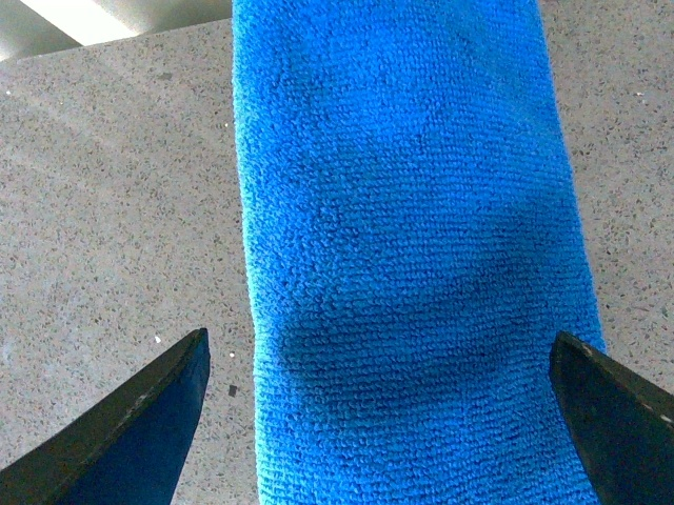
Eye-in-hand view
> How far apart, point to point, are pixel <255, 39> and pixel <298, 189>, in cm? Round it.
5 centimeters
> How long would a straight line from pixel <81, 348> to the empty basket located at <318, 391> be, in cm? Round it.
not in view
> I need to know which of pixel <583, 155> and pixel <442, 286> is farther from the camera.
pixel <583, 155>
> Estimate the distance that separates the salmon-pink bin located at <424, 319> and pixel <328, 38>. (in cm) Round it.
salmon-pink bin not visible
